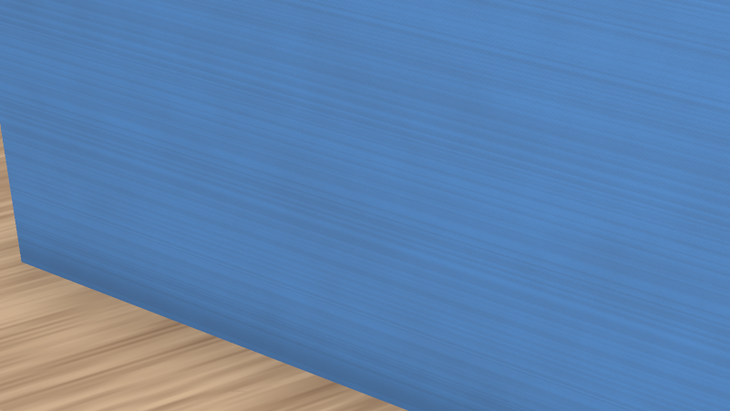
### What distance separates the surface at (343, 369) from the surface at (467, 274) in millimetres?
89 mm

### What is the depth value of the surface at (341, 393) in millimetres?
555 mm

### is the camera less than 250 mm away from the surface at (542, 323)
no

